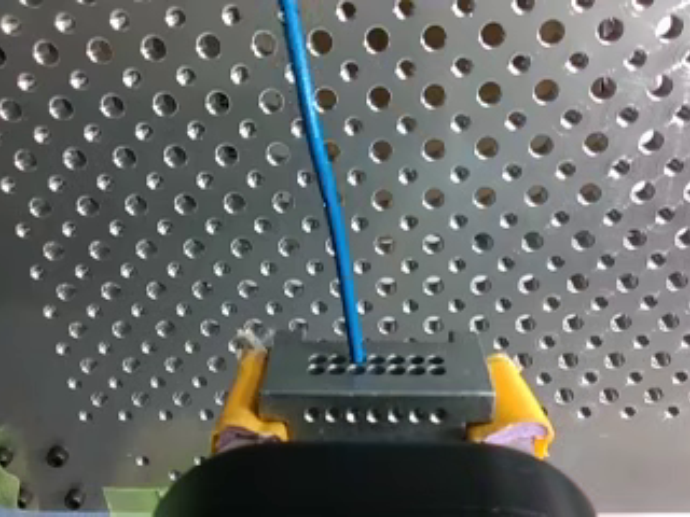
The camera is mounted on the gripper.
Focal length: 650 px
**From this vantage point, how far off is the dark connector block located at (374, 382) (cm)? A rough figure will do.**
~11 centimetres

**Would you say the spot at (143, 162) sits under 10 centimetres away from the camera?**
No

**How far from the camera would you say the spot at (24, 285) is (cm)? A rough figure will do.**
~28 centimetres

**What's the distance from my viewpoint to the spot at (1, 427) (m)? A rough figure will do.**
~0.32 metres

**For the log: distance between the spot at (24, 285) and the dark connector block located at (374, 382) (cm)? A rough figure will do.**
~22 centimetres

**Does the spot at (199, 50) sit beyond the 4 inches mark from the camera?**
Yes

